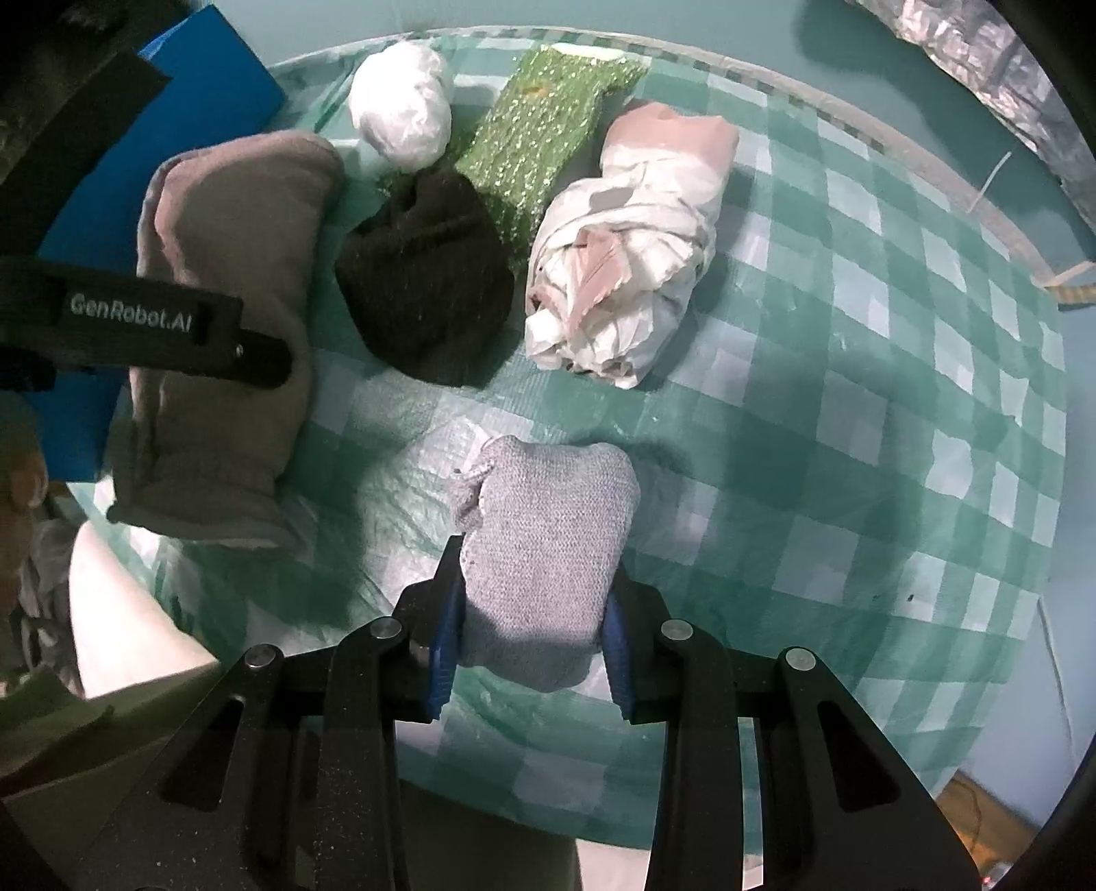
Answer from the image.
which one is more distant the grey-brown garment at <272, 193> or the grey sock at <542, 518>
the grey-brown garment
